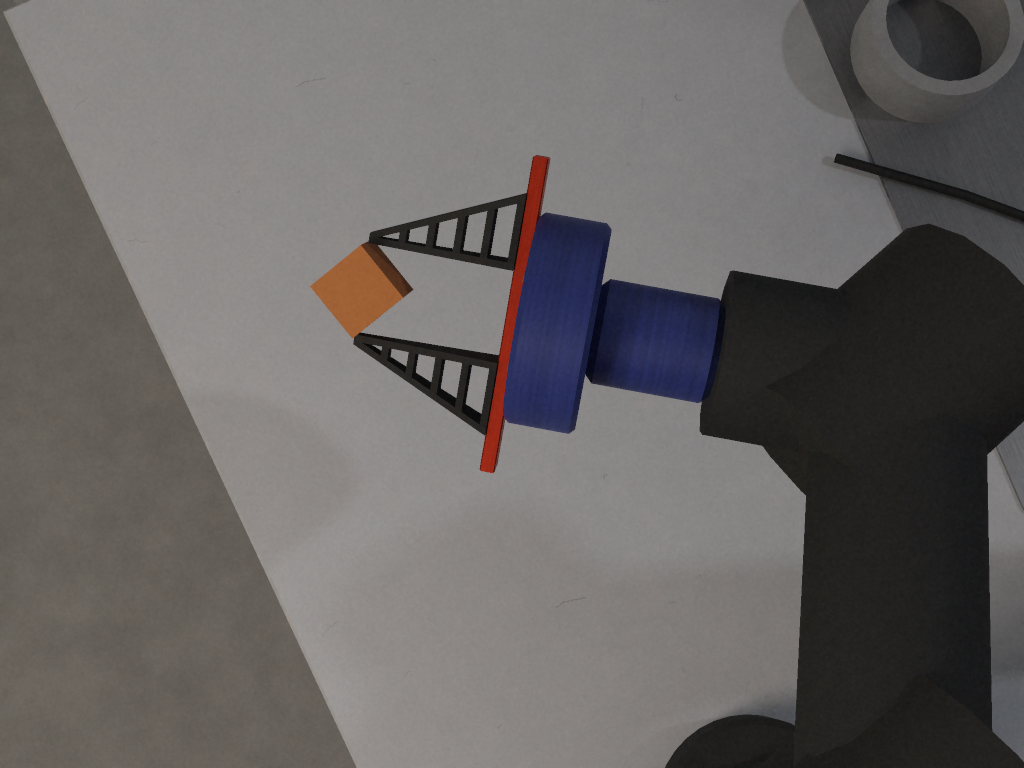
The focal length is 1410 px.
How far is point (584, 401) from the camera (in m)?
0.861
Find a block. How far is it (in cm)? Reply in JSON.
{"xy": [361, 288], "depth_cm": 54.0}
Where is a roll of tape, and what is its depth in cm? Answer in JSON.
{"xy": [923, 91], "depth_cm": 85.1}
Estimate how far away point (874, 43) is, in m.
0.855
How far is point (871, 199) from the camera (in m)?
0.888
